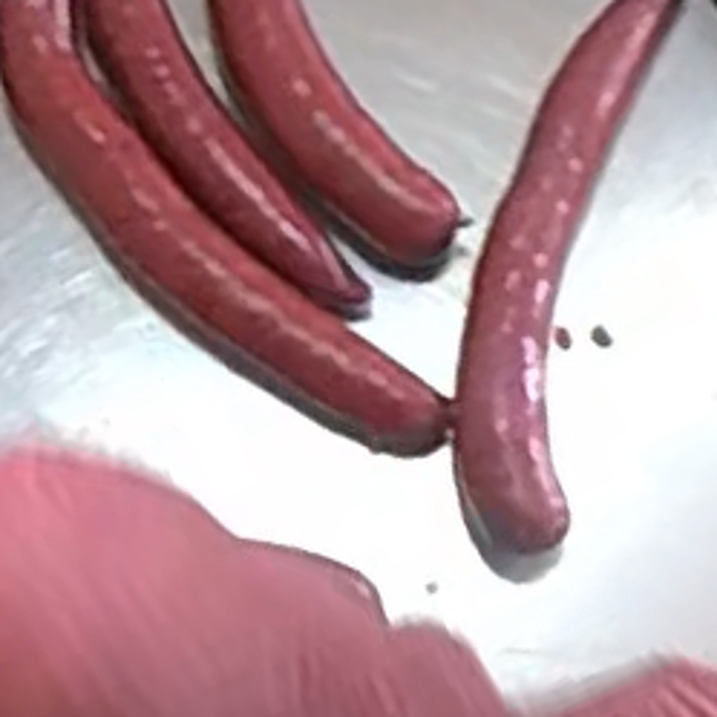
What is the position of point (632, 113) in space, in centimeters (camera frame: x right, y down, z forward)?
(12.7, -11.4, 80.4)

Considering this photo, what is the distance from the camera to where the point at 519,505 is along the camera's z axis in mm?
711

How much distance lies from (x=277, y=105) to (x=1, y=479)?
15.56 inches

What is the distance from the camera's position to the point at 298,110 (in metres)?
0.757

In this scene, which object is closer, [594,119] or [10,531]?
[10,531]

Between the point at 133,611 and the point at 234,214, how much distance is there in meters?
0.398

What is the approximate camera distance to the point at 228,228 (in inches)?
29.60

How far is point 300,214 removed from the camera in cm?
76.2

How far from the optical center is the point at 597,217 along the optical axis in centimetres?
79.1

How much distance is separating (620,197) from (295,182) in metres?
0.153

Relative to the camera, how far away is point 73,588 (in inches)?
14.70

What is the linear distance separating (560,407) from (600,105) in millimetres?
139

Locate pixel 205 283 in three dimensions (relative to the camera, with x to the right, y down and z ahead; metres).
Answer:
(-0.067, -0.033, 0.737)

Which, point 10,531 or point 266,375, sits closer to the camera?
point 10,531

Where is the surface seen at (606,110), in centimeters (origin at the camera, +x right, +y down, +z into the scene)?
(11.2, -11.3, 78.6)

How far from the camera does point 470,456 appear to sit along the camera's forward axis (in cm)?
72.6

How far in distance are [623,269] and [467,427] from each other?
0.119 m

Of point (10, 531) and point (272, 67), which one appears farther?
point (272, 67)

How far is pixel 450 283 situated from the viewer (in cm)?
78.2

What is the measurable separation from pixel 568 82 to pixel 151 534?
0.438 metres

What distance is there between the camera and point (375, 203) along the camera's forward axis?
75.7 cm
